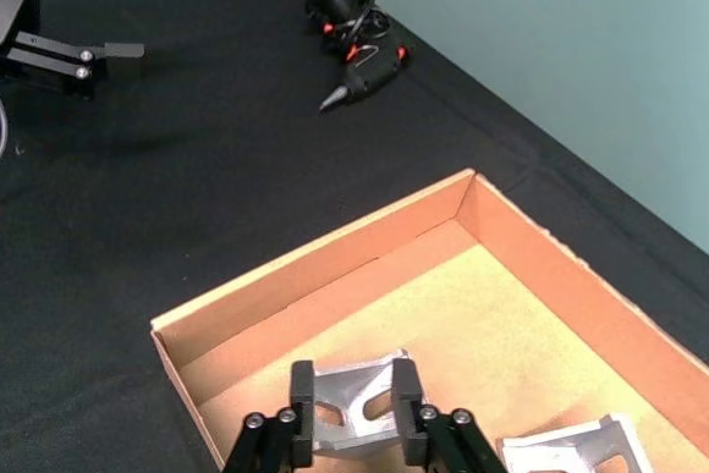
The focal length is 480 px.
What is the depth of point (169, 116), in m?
0.351
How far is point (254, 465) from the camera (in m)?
0.123
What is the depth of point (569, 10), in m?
0.611
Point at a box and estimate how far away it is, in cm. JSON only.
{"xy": [517, 336], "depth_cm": 26.1}
